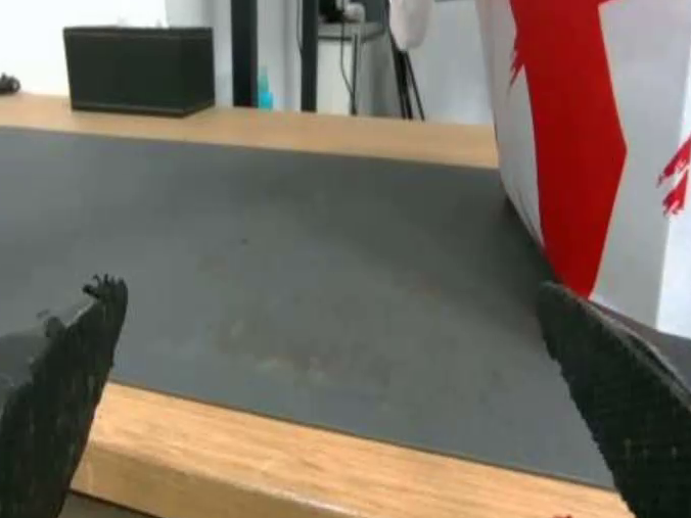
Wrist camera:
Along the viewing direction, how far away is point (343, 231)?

Around 39.1 cm

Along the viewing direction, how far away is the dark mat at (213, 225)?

Around 38.6 cm

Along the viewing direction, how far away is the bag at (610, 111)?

Around 24.1 cm

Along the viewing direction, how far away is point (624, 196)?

Around 23.8 cm

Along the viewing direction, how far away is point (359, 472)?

Around 19.8 cm

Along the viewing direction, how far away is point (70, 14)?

Around 87.0 cm

